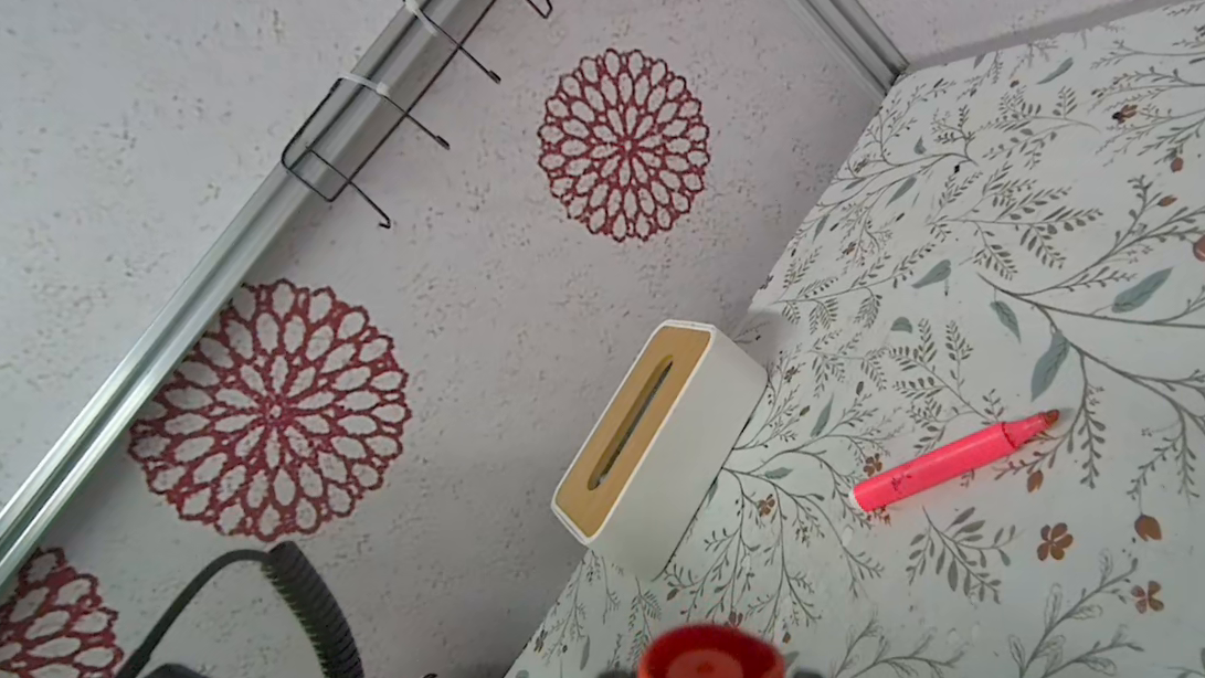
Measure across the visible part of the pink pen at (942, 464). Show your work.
True size ≈ 11.6 cm
Edges: (854, 502), (1057, 416)
Apparent size = sqrt((1057 - 854)^2 + (502 - 416)^2) = 220 px
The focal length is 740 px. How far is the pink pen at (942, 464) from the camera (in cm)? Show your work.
Depth = focal length * true size / apparent size = 740 * 11.6 / 220 = 39.0 cm
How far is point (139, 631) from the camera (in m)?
0.601
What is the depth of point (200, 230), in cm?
58.7
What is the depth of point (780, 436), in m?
0.529
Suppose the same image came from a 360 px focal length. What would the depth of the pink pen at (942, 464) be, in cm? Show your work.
Depth = focal length * true size / apparent size = 360 * 11.6 / 220 = 19.0 cm
